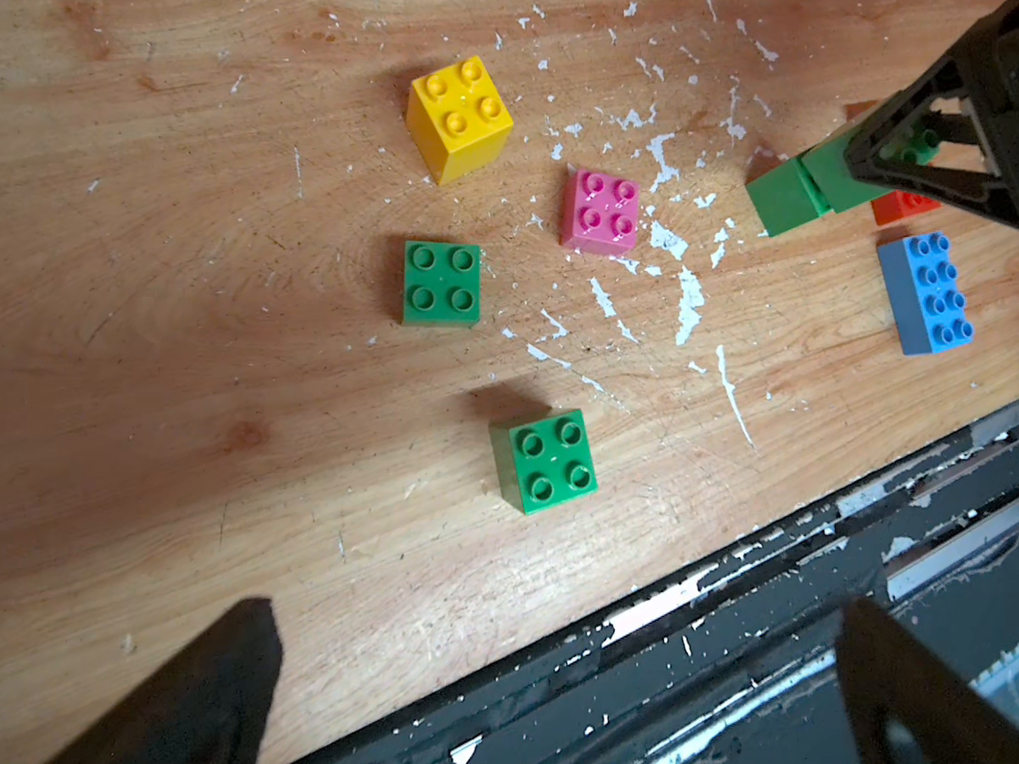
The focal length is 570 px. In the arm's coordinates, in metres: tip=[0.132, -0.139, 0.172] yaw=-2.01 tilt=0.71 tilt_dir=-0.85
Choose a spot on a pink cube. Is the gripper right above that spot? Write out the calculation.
Pink cube: pixel (603, 202)
Spot straight below the gripper: (433, 497)
Error right in the image ≈ 0.072 m
Error up in the image ≈ 0.123 m
Image right, in the arm's axes = (cos(yaw), sin(yaw)) = (cos(-2.01), sin(-2.01)) = (-0.425, -0.905)
Image up, in the arm's axes = (-sin(yaw), cos(yaw)) = (0.905, -0.425)
Move = error right × image right + error up × image up = 0.072 × (-0.425, -0.905) + 0.123 × (0.905, -0.425) = (0.081, -0.117) m
Goal = tip + move = (0.132, -0.139) + (0.081, -0.117) = (0.213, -0.256) m
Distance to move = √(0.081² + (-0.117)²) = 0.142 m
Lined up (within 0.02 m)? 0.142 ≥ 0.02, so no
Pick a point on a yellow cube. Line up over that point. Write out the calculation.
Yellow cube: pixel (461, 124)
Spot straight below the gripper: (433, 497)
Error right in the image ≈ 0.002 m
Error up in the image ≈ 0.140 m
Image right, in the arm's axes = (cos(yaw), sin(yaw)) = (cos(-2.01), sin(-2.01)) = (-0.425, -0.905)
Image up, in the arm's axes = (-sin(yaw), cos(yaw)) = (0.905, -0.425)
Move = error right × image right + error up × image up = 0.002 × (-0.425, -0.905) + 0.140 × (0.905, -0.425) = (0.126, -0.061) m
Goal = tip + move = (0.132, -0.139) + (0.126, -0.061) = (0.258, -0.200) m
Distance to move = √(0.126² + (-0.061)²) = 0.140 m
Already lined up (within 0.02 m)? 0.140 ≥ 0.02, so no
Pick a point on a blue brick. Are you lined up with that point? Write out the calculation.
Blue brick: pixel (919, 272)
Spot straight below the gripper: (433, 497)
Error right in the image ≈ 0.264 m
Error up in the image ≈ 0.105 m
Image right, in the arm's axes = (cos(yaw), sin(yaw)) = (cos(-2.01), sin(-2.01)) = (-0.425, -0.905)
Image up, in the arm's axes = (-sin(yaw), cos(yaw)) = (0.905, -0.425)
Move = error right × image right + error up × image up = 0.264 × (-0.425, -0.905) + 0.105 × (0.905, -0.425) = (-0.017, -0.284) m
Goal = tip + move = (0.132, -0.139) + (-0.017, -0.284) = (0.115, -0.423) m
Distance to move = √((-0.017)² + (-0.284)²) = 0.285 m
Lined up (within 0.02 m)? 0.285 ≥ 0.02, so no
